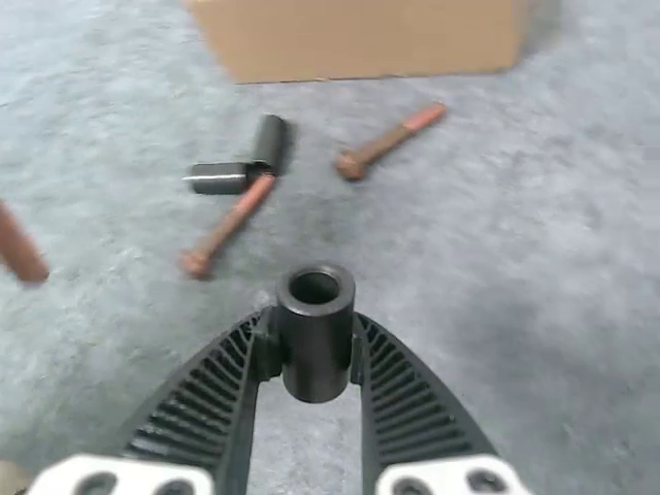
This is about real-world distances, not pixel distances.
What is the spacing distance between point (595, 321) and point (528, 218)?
0.198 feet

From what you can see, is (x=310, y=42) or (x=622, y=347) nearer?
(x=622, y=347)

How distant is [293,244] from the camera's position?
0.865 ft

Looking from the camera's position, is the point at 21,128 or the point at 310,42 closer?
the point at 310,42

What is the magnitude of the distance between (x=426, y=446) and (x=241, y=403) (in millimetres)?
37

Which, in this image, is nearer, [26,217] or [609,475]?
[609,475]

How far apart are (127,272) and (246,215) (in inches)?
3.05

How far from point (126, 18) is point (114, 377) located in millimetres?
279

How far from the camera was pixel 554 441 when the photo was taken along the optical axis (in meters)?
0.205

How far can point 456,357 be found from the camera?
225 mm

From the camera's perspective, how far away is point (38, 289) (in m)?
0.278

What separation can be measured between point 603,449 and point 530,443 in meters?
0.030

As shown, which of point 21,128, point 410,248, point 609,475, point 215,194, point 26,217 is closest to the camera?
point 609,475

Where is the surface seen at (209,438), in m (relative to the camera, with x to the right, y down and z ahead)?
(-0.023, 0.034, 0.084)

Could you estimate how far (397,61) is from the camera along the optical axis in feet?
0.930

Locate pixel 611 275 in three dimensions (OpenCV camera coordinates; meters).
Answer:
(0.133, 0.014, 0.229)

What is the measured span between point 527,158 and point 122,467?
24.8 cm

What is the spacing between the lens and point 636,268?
22.8 centimetres

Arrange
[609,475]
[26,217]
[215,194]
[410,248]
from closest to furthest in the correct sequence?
[609,475] < [410,248] < [215,194] < [26,217]

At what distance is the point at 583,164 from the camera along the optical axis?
0.254 meters

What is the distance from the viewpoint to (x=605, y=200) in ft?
0.799

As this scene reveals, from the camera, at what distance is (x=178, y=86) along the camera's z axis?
32.7 cm

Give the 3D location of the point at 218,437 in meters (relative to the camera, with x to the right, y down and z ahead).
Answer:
(-0.022, 0.035, 0.085)
